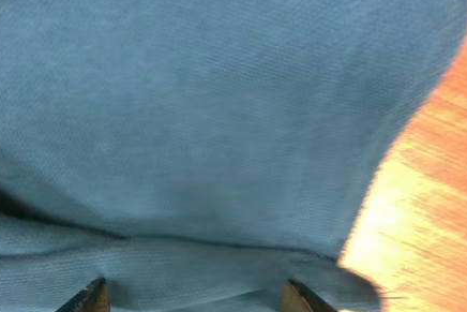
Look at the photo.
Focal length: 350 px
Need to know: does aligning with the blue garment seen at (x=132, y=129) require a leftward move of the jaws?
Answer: yes
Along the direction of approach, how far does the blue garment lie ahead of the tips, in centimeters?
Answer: 2.0 centimeters
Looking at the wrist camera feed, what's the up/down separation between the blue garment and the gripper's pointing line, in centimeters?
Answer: 4.1 centimeters up
